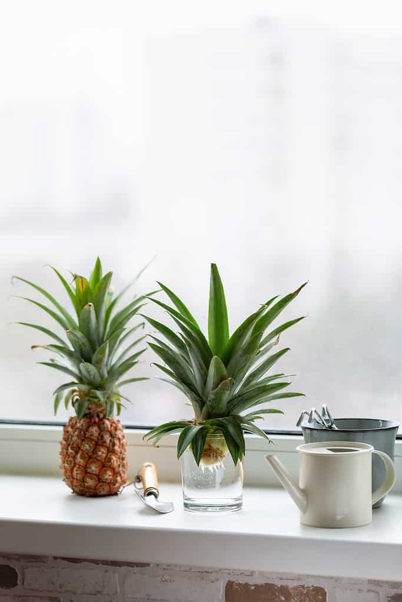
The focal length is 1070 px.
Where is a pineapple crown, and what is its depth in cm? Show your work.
Position in the image: (221, 370)
Edges: (197, 464), (215, 265)
Size in the image = √((215 - 197)² + (464 - 265)²) = 200 px
Physical size ≈ 25.8 cm
Distance from the camera = focal length · physical size / size in the image = 1070 · 25.8 / 200 = 138.0 cm
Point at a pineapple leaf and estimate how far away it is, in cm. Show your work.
Position in the image: (216, 314)
Edges: (215, 263), (219, 355)
Size in the image = √((219 - 215)² + (355 - 263)²) = 92 px
Physical size ≈ 11.9 cm
Distance from the camera = focal length · physical size / size in the image = 1070 · 11.9 / 92 = 138.4 cm
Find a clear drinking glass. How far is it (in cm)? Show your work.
Position in the image: (212, 478)
Edges: (209, 435), (214, 511)
Size in the image = √((214 - 209)² + (511 - 435)²) = 76 px
Physical size ≈ 9.9 cm
Distance from the camera = focal length · physical size / size in the image = 1070 · 9.9 / 76 = 139.4 cm
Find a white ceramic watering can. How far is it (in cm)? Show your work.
Position in the image: (335, 483)
Edges: (279, 481), (393, 485)
Size in the image = √((393 - 279)² + (485 - 481)²) = 114 px
Physical size ≈ 13.9 cm
Distance from the camera = focal length · physical size / size in the image = 1070 · 13.9 / 114 = 130.5 cm
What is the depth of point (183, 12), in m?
1.660
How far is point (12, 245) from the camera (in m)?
1.744
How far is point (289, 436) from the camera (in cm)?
157.3
